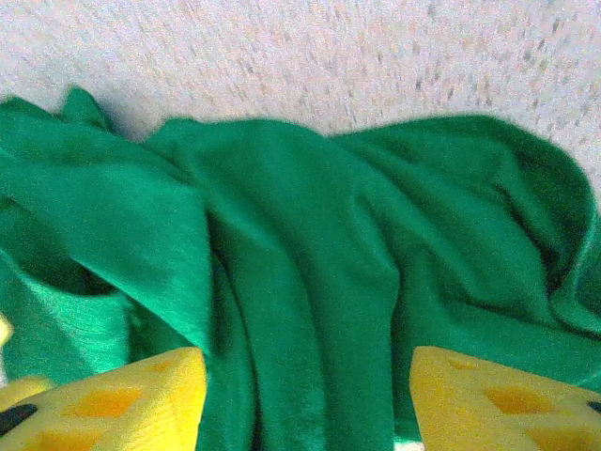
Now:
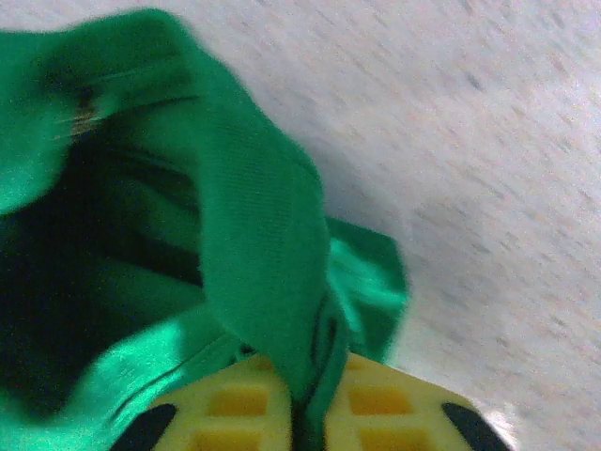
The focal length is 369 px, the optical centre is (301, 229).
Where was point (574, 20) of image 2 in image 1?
[501, 102]
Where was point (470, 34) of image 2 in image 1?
[423, 108]
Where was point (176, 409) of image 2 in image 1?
on the gripper
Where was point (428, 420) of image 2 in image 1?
on the gripper
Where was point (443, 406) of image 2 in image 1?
on the gripper
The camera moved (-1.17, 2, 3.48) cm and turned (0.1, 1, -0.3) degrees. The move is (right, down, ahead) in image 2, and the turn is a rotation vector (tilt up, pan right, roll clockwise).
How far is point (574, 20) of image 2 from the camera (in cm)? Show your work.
Match in image 1: (501, 102)
Lens distortion: small
Corrected for the turn = (501, 102) rotated by (-0.1, -1, 0.3) degrees = (493, 105)
Disparity in y = 105 - 20 = 85 px
Pixels from centre = 105 - 229 = -124 px
Depth = (focal length · move down - pixels from centre · move ahead) / disparity = (369 · 2 - (-124) · 3.48) / 85 = (738 - (-431.52)) / 85 = 1169.52 / 85 = 13.8 cm
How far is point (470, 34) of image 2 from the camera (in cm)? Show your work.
Match in image 1: (423, 108)
Lens distortion: small
Corrected for the turn = (423, 108) rotated by (-0.1, -1, 0.3) degrees = (416, 110)
Disparity in y = 110 - 34 = 76 px
Pixels from centre = 110 - 229 = -119 px
Depth = (focal length · move down - pixels from centre · move ahead) / disparity = (369 · 2 - (-119) · 3.48) / 76 = (738 - (-414.12)) / 76 = 1152.12 / 76 = 15.2 cm
